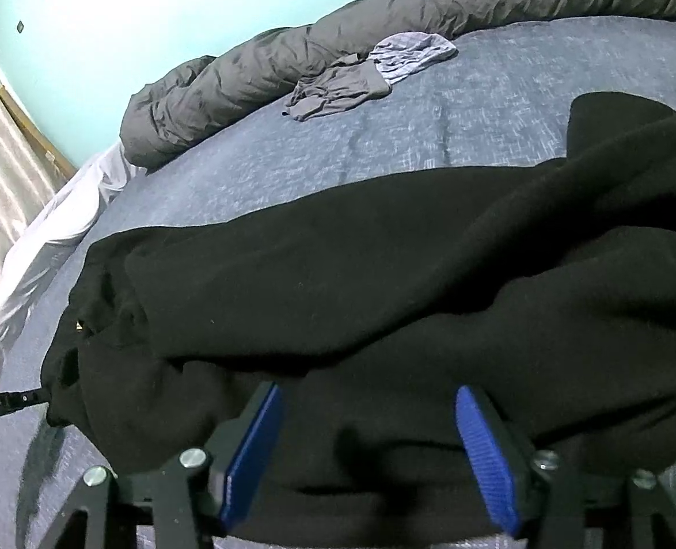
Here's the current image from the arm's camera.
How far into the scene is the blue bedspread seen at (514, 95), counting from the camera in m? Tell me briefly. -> Maybe 0.337 m.
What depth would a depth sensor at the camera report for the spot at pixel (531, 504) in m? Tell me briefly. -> Approximately 0.054 m.
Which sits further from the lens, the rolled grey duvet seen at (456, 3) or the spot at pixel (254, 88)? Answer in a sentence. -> The farther one is the spot at pixel (254, 88).
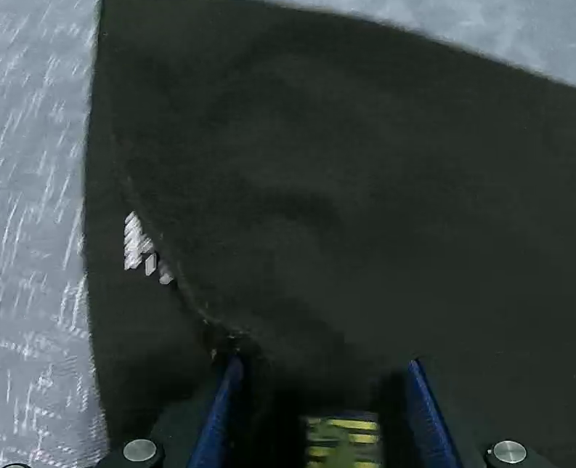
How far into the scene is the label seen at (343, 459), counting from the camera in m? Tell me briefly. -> Maybe 0.120 m.
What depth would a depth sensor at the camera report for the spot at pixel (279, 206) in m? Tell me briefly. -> Approximately 0.157 m.
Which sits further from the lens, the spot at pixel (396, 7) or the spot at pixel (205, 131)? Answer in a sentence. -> The farther one is the spot at pixel (396, 7).
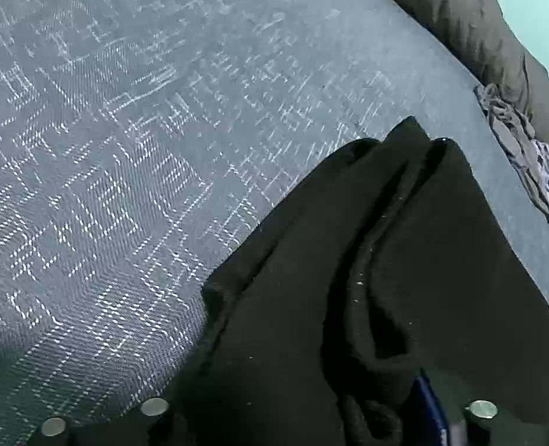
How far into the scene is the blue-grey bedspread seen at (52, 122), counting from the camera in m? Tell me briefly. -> Maybe 0.117 m.
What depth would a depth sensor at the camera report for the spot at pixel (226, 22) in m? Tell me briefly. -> Approximately 0.220 m.
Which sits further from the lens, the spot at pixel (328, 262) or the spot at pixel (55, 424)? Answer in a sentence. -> The farther one is the spot at pixel (328, 262).
